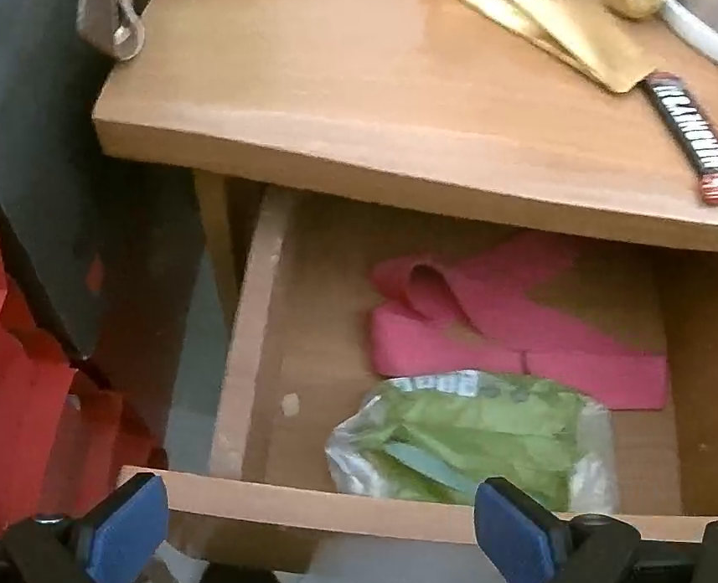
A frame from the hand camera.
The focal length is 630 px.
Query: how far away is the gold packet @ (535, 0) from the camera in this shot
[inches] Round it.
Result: 12 in
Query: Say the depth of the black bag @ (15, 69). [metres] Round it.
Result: 0.22 m
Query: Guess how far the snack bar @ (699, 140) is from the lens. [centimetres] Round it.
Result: 27 cm
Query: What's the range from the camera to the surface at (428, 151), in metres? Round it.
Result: 0.26 m
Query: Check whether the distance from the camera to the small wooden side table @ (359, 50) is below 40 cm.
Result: yes
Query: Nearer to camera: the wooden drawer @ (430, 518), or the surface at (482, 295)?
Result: the wooden drawer @ (430, 518)
